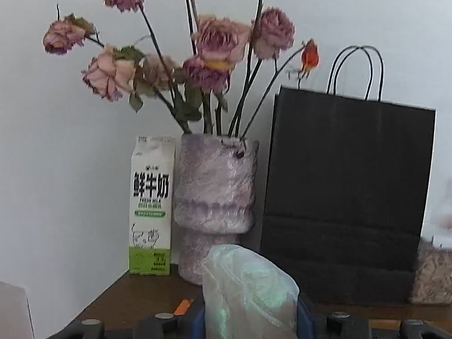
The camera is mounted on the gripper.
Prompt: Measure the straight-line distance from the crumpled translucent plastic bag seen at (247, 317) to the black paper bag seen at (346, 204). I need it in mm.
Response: roughly 405 millimetres

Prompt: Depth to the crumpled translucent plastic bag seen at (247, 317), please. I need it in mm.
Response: roughly 129 millimetres

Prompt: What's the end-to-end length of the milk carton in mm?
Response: roughly 236 millimetres

